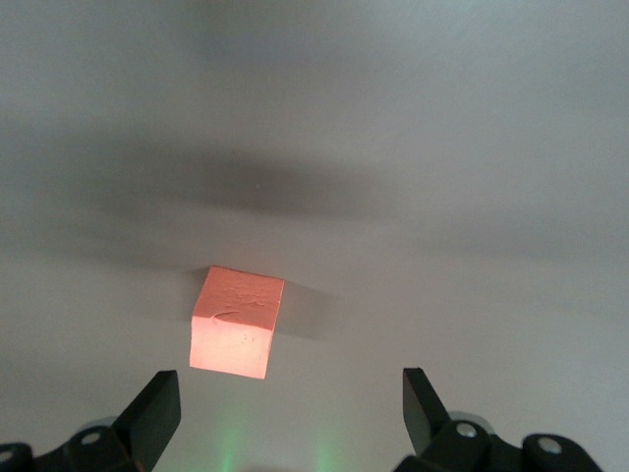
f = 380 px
Prompt: Quick one: is the small matte orange foam cube leftward of the tool tip? Yes or no?
Response: Yes

Prompt: Along the direction of approach, how far does the small matte orange foam cube lie ahead of the tips? Use centimetres. A rough figure will do. Tell me briefly.
Response: Roughly 12 cm ahead of the tips.

